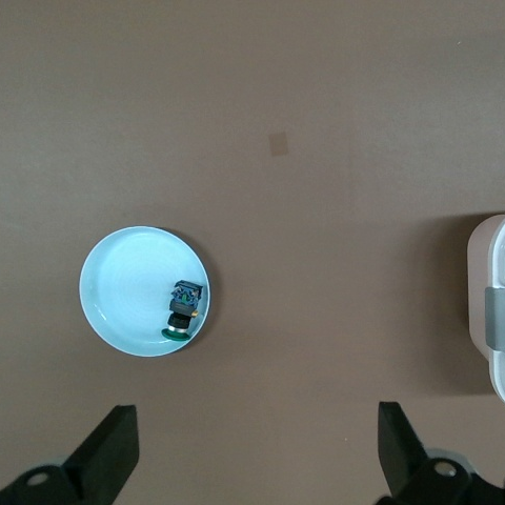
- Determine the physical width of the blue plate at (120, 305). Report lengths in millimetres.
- 186 millimetres
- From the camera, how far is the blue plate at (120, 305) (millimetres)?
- 586 millimetres
